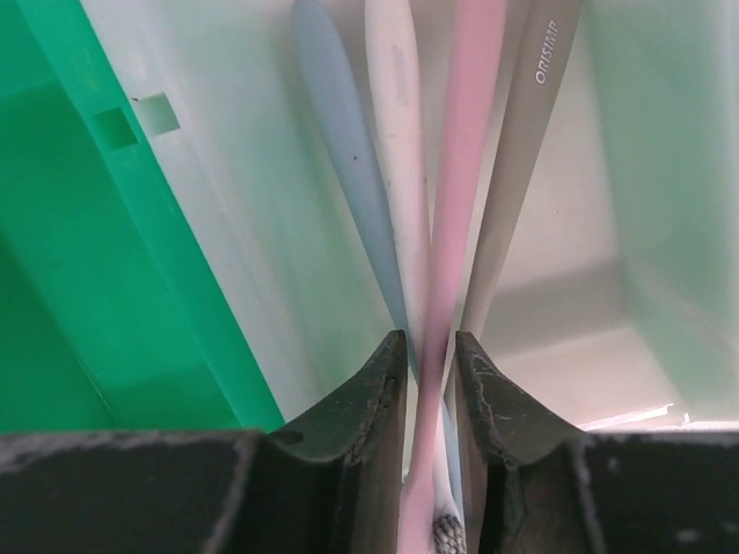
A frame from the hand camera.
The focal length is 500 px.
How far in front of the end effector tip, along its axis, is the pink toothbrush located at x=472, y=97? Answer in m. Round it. 0.04
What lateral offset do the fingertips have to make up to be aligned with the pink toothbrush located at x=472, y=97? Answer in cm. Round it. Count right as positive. +1
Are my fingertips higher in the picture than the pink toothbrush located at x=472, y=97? no
